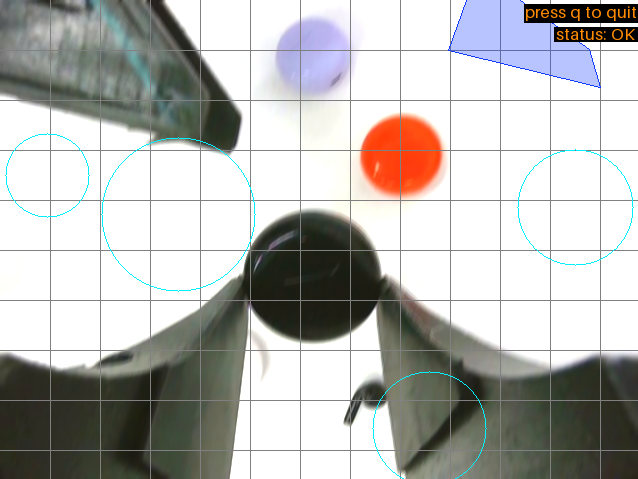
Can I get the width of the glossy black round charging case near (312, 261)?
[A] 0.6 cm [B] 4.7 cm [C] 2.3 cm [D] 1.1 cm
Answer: B
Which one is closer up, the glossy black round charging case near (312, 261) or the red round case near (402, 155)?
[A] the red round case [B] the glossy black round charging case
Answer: B
